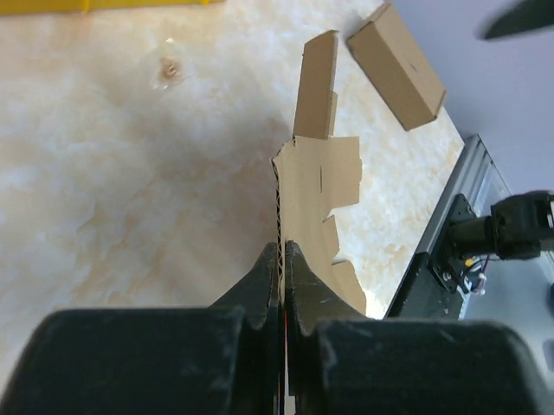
Prompt: How far from the camera would you say the spot at (456,41) is? Tell me briefly.
Response: Around 65.8 cm.

Prompt: Estimate how far from the lens the spot at (239,126) is. Tell me briefly.
Response: 36.1 cm.

Prompt: Along the viewing direction, how far away is the spot at (196,120)? Tell me briefly.
Response: Roughly 33.1 cm from the viewpoint.

Prompt: Check if the spot at (338,303) is closer to camera than the spot at (154,283).
Response: Yes.

